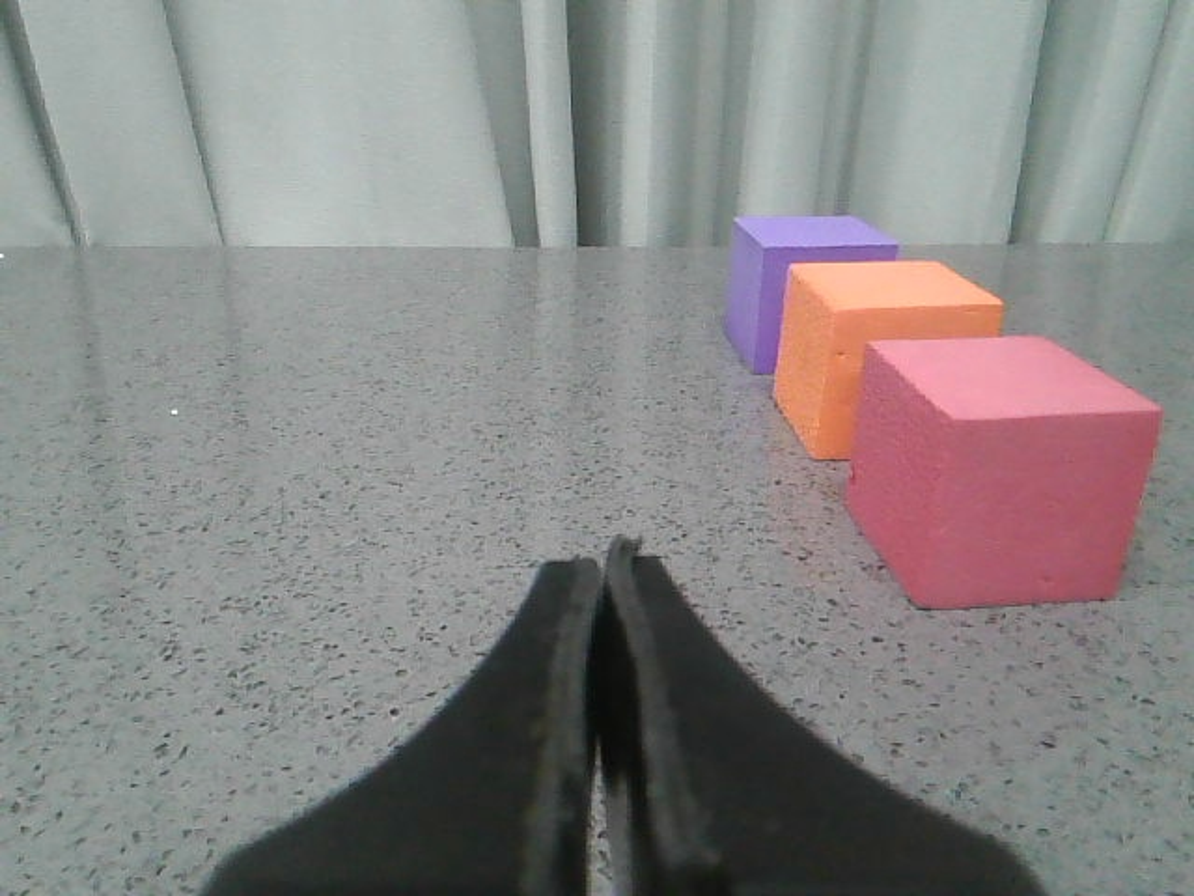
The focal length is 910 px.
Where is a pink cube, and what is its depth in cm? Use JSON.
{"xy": [1000, 465], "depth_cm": 23.9}
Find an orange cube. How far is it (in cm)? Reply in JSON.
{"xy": [844, 307], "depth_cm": 31.9}
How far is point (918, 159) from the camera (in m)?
0.64
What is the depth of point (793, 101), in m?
0.62
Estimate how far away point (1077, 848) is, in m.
0.18
